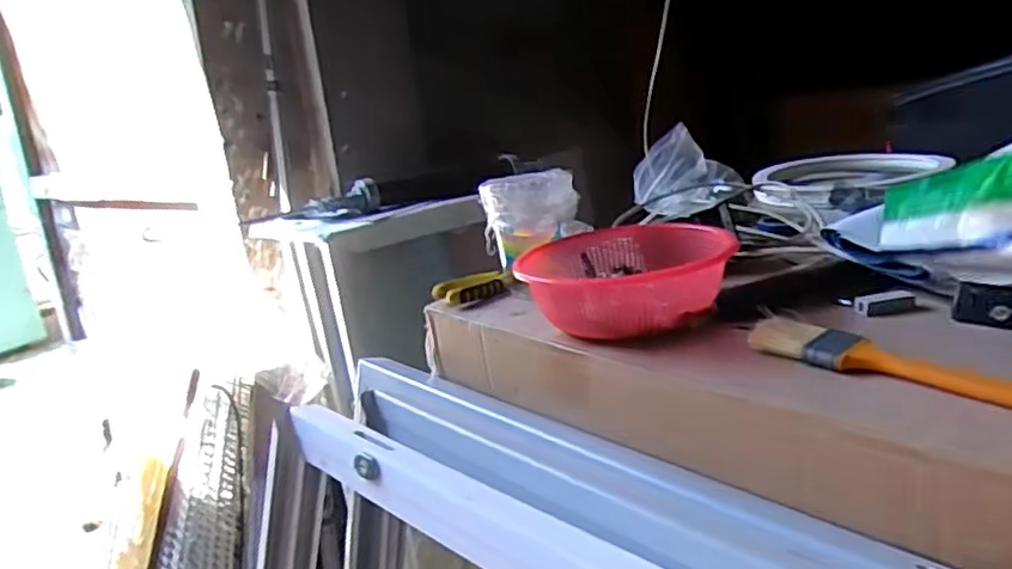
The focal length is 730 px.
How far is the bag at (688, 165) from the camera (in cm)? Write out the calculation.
Edge pixels: (651, 146), (715, 204)
True size ≈ 11.0 cm
Size in pixels = sqrt((715 - 651)^2 + (204 - 146)^2) = 86 px
Distance from the camera = focal length * true size / size in pixels = 730 * 11.0 / 86 = 93.4 cm
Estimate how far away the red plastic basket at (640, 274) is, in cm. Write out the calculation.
Edge pixels: (515, 277), (740, 244)
True size ≈ 19.7 cm
Size in pixels = sqrt((740 - 515)^2 + (277 - 244)^2) = 227 px
Distance from the camera = focal length * true size / size in pixels = 730 * 19.7 / 227 = 63.4 cm
